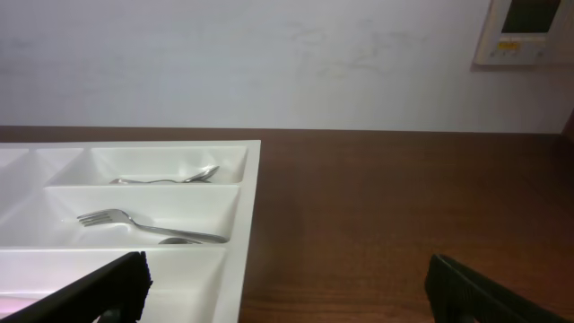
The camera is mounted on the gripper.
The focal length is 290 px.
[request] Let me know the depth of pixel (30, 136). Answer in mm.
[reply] Maybe 584 millimeters.
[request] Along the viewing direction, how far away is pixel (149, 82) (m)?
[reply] Roughly 0.594 meters.
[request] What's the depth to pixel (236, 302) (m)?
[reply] 0.219 meters or so.
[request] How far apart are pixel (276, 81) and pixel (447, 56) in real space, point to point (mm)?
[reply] Best guess: 340 millimeters.
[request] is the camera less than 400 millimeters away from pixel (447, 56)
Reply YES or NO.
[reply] NO
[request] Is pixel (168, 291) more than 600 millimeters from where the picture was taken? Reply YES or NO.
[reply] NO
